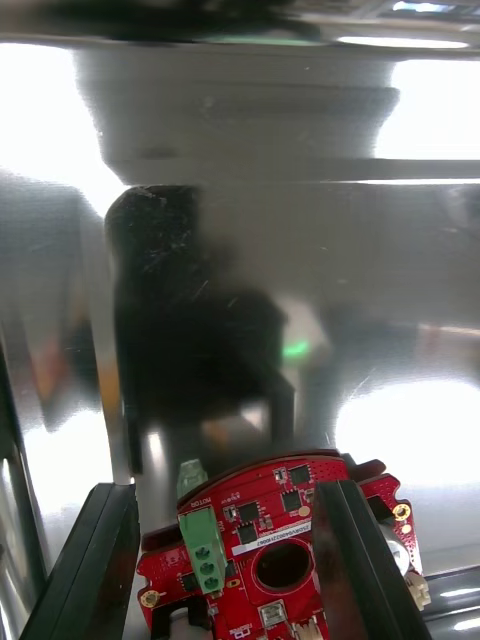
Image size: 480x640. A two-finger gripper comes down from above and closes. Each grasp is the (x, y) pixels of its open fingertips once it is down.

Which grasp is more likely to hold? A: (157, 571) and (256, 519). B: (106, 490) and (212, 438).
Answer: A

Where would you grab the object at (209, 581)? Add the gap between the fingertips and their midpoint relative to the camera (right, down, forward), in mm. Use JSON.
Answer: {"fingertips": [[151, 563], [254, 523]], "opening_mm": 32, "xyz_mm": [-8, 68, 115]}

